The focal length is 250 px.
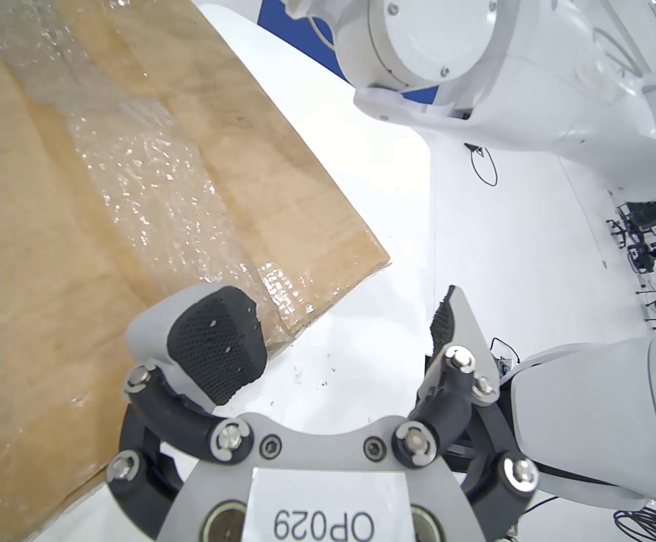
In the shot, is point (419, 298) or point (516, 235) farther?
point (516, 235)

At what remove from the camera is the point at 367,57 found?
0.15 metres

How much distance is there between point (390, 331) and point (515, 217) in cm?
259.1

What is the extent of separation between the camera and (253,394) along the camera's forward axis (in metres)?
0.26

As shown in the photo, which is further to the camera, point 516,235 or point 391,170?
point 516,235

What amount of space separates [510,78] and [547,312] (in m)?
2.48

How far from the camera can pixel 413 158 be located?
1.874 feet

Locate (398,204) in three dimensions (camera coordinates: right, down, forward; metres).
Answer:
(0.161, -0.141, 0.484)

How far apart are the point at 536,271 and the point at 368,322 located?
2.44 metres

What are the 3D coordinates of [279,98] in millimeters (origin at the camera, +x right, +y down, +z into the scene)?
(-70, -325, 439)

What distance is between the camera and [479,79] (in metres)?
0.14

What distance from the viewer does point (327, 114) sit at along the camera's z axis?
0.48 m

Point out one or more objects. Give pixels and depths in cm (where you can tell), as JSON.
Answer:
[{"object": "box", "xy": [128, 180]}, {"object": "bare table", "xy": [384, 216], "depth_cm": 45.2}]

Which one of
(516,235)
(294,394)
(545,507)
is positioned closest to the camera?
(294,394)

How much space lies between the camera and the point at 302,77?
19.40 inches

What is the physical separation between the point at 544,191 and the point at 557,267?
116.5 centimetres

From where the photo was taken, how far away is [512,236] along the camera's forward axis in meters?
2.06

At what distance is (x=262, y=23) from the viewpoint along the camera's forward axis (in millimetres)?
714
